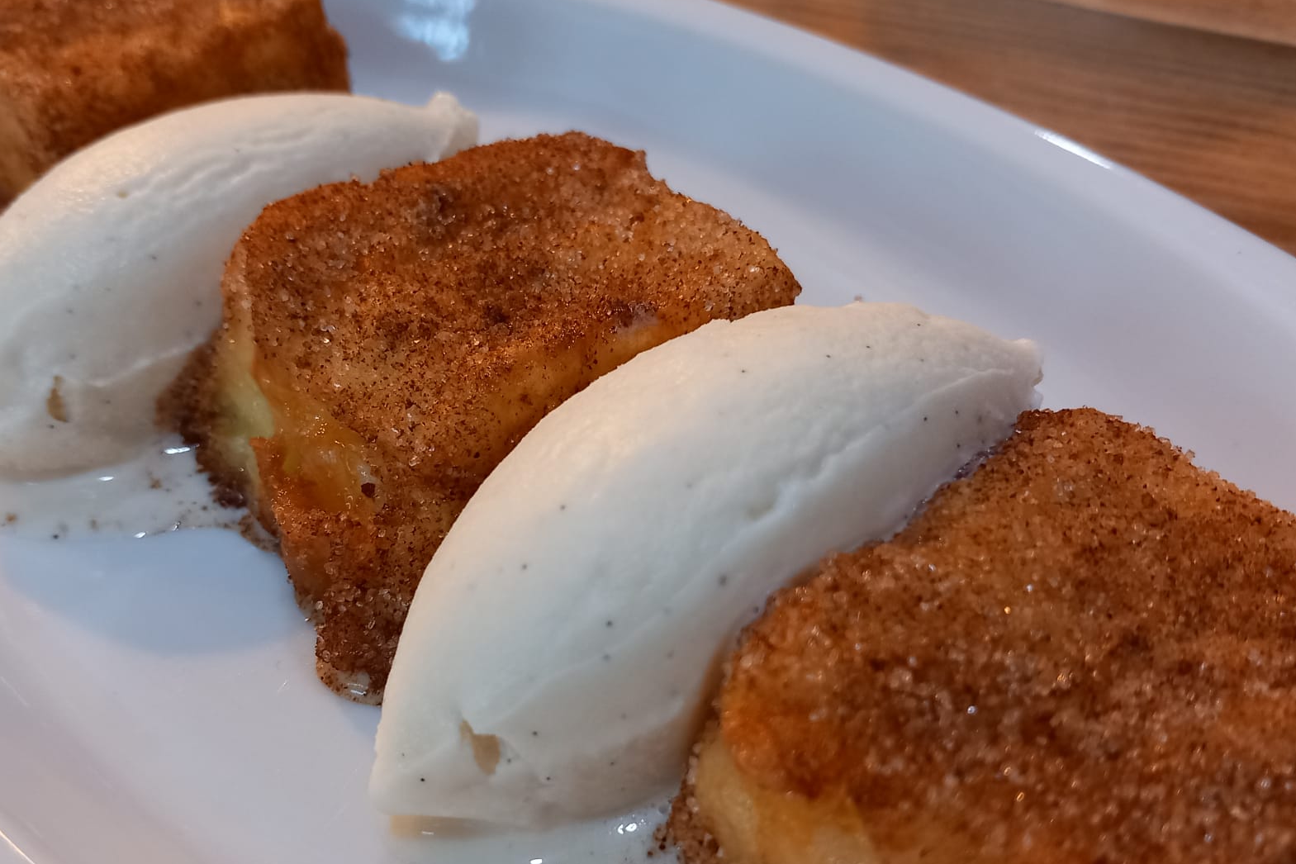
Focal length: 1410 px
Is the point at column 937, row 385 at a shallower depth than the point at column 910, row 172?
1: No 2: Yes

2: Yes

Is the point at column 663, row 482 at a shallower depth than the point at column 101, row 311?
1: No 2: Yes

2: Yes

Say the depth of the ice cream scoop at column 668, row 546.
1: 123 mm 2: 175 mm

1: 123 mm

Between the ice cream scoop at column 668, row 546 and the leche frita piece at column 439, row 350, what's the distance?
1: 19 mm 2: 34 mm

2: 34 mm

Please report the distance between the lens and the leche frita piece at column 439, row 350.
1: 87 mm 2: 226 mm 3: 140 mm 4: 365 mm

3: 140 mm

